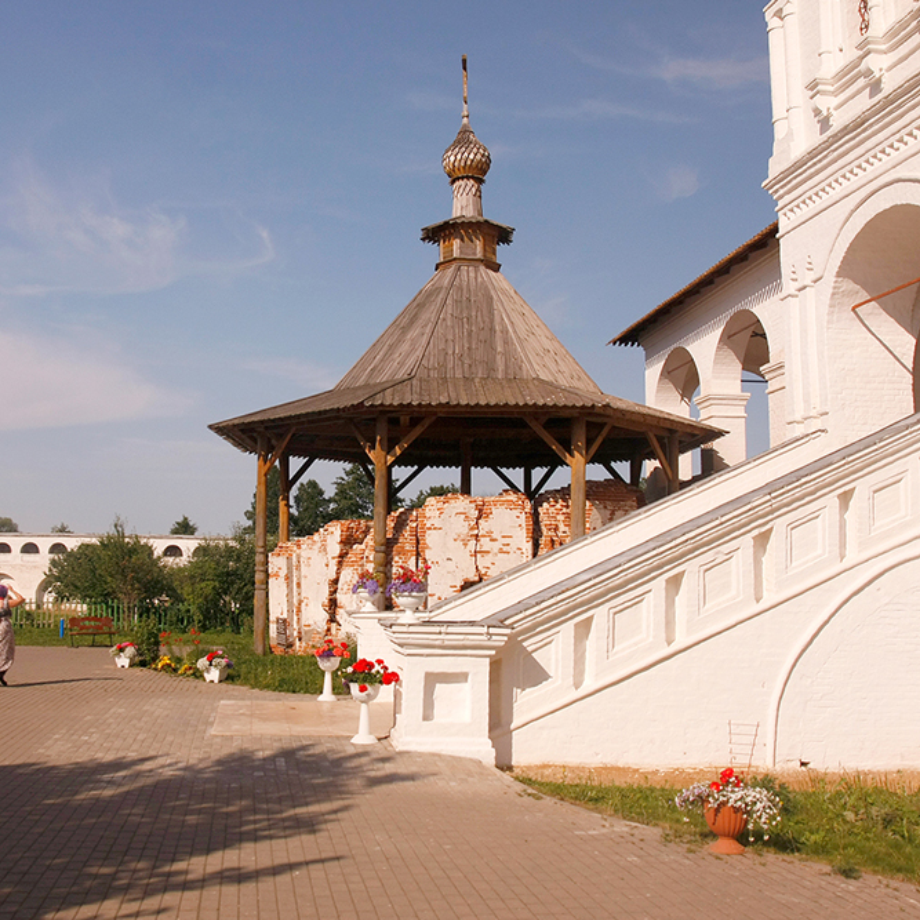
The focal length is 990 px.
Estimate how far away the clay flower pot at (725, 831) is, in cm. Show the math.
Endpoints: (727, 805), (727, 854)
Actual size ≈ 28.9 cm
Size in pixels = 854 - 805 = 49 px
Depth = focal length * actual size / size in pixels = 990 * 28.9 / 49 = 583.9 cm
